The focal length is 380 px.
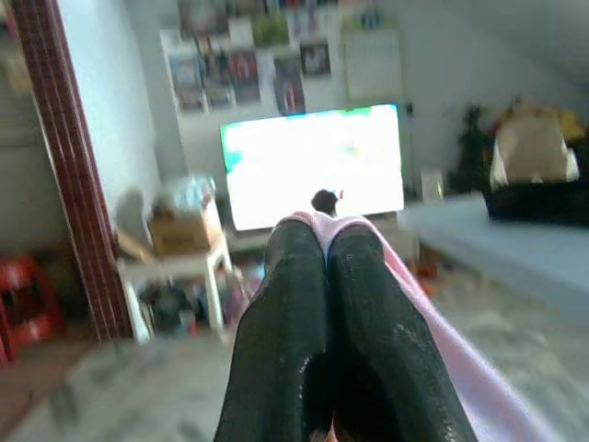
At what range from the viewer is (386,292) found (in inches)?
2.53

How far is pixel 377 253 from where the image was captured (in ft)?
0.256

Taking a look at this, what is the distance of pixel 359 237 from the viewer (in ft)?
0.272

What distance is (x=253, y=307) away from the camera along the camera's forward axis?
0.227ft

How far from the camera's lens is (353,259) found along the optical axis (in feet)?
0.240

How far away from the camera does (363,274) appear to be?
0.068 m

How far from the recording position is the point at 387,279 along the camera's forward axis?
0.067 metres

